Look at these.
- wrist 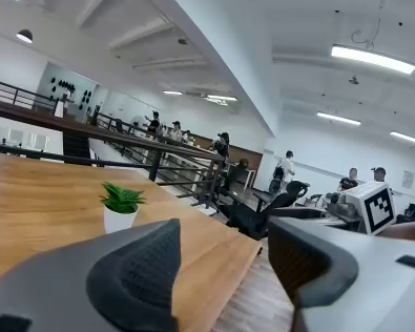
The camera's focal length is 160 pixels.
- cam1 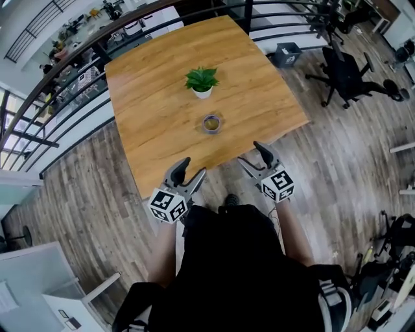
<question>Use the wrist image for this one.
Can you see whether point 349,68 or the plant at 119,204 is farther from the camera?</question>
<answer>point 349,68</answer>
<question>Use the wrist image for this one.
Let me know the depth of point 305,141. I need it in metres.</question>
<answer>~4.73 meters</answer>
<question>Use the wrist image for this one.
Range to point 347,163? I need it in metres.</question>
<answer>~4.04 meters</answer>
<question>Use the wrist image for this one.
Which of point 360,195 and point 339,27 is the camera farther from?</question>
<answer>point 339,27</answer>
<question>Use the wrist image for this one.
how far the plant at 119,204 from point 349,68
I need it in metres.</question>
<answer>~3.93 meters</answer>
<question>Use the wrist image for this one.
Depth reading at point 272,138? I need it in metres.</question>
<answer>~5.29 meters</answer>
